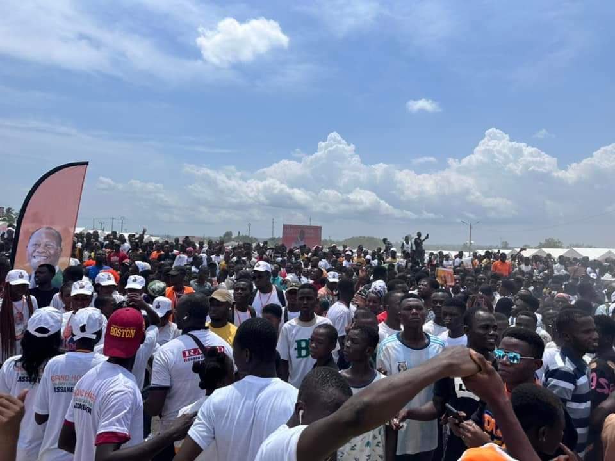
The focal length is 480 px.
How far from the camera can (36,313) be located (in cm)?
355

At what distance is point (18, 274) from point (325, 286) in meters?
5.36

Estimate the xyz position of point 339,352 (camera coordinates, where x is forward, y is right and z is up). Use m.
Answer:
(5.85, 0.39, -1.49)

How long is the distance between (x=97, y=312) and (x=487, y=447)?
281cm

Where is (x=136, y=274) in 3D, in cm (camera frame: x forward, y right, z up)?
(877, -313, -80)

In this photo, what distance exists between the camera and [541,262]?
840 inches

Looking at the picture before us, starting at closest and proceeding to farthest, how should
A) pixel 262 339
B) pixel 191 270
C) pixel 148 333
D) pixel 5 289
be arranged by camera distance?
1. pixel 262 339
2. pixel 148 333
3. pixel 5 289
4. pixel 191 270

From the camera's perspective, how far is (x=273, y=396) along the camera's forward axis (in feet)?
8.67

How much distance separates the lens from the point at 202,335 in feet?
12.8

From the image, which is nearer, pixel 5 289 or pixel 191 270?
pixel 5 289

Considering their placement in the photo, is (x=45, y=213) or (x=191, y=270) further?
(x=191, y=270)

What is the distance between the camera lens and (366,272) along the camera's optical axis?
1187cm

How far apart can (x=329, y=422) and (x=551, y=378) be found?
284 cm

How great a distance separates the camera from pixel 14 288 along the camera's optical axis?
605 cm

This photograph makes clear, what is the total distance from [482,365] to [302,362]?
11.9 feet

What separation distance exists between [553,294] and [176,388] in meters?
9.29

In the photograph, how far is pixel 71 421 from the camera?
2.94m

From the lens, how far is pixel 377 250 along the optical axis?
20297mm

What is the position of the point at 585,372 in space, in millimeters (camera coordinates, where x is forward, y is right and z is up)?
(3908, 2262, -1156)

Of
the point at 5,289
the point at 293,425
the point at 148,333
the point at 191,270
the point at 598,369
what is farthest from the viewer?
the point at 191,270

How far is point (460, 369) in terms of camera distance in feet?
5.49

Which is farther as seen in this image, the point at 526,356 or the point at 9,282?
the point at 9,282

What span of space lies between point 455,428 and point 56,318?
2845mm
